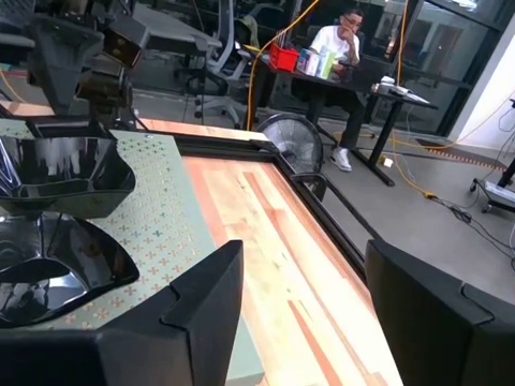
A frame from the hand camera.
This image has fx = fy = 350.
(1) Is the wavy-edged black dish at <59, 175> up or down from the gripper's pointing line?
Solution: down
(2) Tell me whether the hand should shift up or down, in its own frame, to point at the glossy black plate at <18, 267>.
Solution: down
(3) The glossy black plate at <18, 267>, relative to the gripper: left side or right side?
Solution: left
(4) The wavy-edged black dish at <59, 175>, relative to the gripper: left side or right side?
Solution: left
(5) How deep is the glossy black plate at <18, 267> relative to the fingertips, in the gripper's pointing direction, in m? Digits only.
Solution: 0.08
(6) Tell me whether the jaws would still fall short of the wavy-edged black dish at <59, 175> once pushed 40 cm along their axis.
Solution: no
